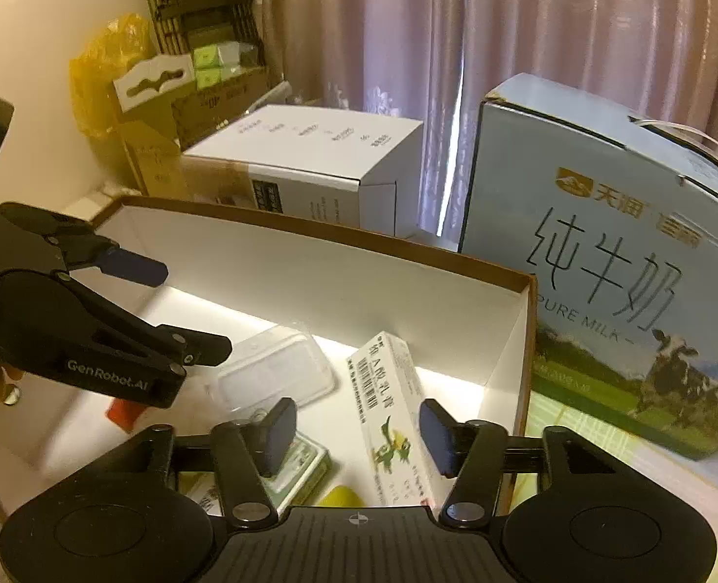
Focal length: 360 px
Which would the camera see as farther away: the point at <318, 28> or the point at <494, 324>? the point at <318, 28>
Give the 3D distance separating the point at <476, 281> and the point at <318, 28>. (Unit: cm) A rough figure will do. approximately 141 cm
depth of the point at <476, 281>
(Unit: cm) A rough figure will do. approximately 20 cm
Can you tell how far the point at <615, 312> is from the camera (cm)? A rough figure will do. approximately 18 cm
nearer the camera? the point at <310, 451> or the point at <565, 481> the point at <565, 481>
Can you measure the point at <310, 451> to the point at <615, 312> (cm)? A rough figure will do. approximately 20 cm
